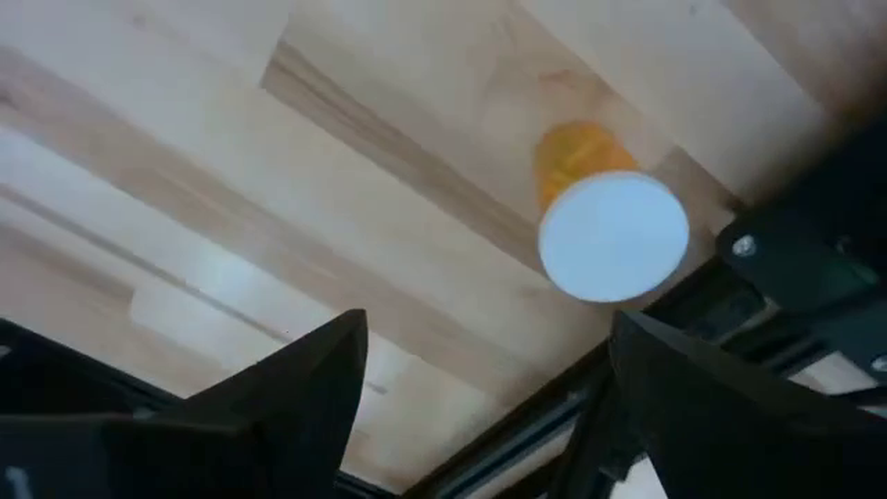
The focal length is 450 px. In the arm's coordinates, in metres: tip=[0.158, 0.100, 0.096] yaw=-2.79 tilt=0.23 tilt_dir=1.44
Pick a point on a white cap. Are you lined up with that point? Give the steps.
White cap: at (614, 229)
Where the gripper would land: (500, 162)
Error right in the image ≈ 0.037 m
Error up in the image ≈ 0.003 m
Image right, in the arm's axes = (cos(yaw), sin(yaw)) = (cos(-2.79), sin(-2.79)) = (-0.939, -0.344)
Image up, in the arm's axes = (-sin(yaw), cos(yaw)) = (0.344, -0.939)
Move = error right × image right + error up × image up = 0.037 × (-0.939, -0.344) + 0.003 × (0.344, -0.939) = (-0.034, -0.016) m
New position = tip + move = (0.158, 0.100) + (-0.034, -0.016) = (0.124, 0.084) m
Distance to move = √((-0.034)² + (-0.016)²) = 0.038 m
Lined up (within 0.02 m)? 0.038 ≥ 0.02, so no
